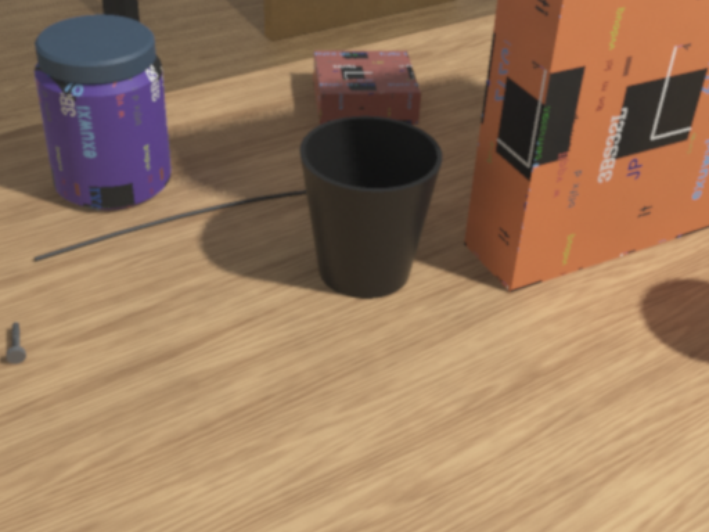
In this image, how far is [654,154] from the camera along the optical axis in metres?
0.560

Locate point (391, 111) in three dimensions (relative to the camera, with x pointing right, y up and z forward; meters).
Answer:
(0.028, 0.117, 0.717)

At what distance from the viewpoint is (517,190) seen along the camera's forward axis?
0.537m

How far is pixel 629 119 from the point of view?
0.531m

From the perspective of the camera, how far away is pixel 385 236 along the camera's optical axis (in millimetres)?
527

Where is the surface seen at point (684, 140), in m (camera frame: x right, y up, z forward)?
(0.200, 0.076, 0.566)

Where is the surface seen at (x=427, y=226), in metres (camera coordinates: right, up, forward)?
(0.048, 0.026, 0.624)

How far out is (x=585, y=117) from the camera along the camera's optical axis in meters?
0.512

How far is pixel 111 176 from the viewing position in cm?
60.1

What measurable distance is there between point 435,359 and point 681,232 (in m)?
0.211

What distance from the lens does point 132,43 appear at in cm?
57.7

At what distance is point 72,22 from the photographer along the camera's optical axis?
1.955 feet

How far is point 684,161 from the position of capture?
0.578 meters
